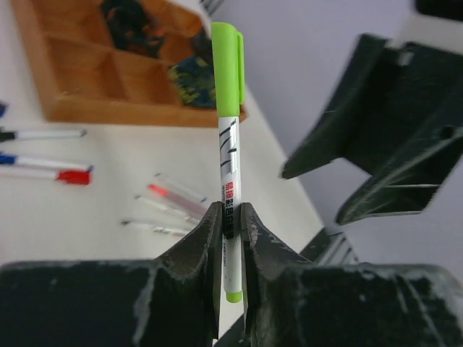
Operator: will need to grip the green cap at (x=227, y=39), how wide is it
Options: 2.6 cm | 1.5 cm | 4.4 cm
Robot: 1.5 cm
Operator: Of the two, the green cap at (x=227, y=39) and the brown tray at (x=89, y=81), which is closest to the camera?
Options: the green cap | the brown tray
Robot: the green cap
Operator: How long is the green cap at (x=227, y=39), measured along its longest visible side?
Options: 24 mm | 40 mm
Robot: 40 mm
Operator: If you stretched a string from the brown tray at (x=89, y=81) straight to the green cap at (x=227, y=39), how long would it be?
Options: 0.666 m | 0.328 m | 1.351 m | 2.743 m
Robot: 0.328 m
